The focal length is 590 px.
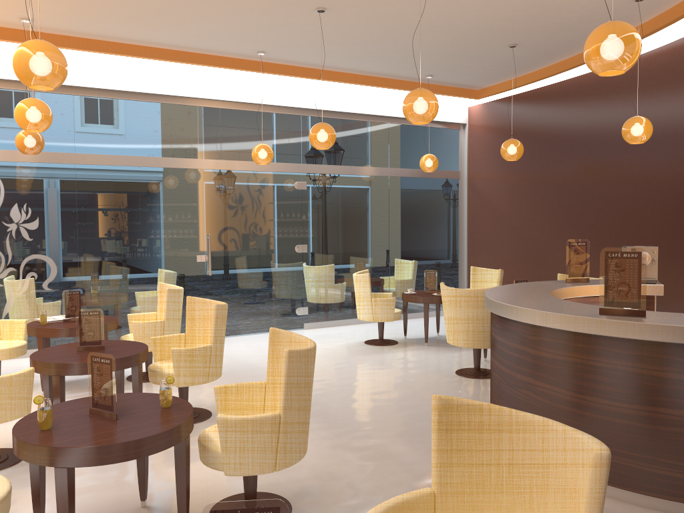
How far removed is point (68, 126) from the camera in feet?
25.4

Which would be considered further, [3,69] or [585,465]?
[3,69]

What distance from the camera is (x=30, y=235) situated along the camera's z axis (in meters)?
7.58

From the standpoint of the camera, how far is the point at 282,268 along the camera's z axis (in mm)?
9271

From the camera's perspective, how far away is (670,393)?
131 inches

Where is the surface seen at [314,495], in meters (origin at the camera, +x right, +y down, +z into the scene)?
(-0.17, 1.47, 3.65)

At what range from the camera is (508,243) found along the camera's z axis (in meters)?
10.0

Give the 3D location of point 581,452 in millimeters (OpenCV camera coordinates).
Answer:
(747, 612, 1849)

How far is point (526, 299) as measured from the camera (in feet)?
14.5

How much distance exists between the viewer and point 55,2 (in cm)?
615

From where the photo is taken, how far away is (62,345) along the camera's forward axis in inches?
195

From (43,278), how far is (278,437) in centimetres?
577

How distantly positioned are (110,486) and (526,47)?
278 inches

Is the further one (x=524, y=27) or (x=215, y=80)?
(x=215, y=80)

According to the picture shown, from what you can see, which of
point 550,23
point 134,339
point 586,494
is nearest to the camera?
point 586,494

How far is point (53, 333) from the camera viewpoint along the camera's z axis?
581 cm

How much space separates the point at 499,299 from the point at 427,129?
21.7ft

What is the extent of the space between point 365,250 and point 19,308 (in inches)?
204

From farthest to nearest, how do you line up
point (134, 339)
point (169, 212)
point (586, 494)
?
1. point (169, 212)
2. point (134, 339)
3. point (586, 494)

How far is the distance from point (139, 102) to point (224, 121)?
1.22m

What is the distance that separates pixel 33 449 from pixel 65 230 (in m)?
5.67

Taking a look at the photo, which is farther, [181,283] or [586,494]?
[181,283]

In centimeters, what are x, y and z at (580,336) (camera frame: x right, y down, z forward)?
(147, 50, 365)
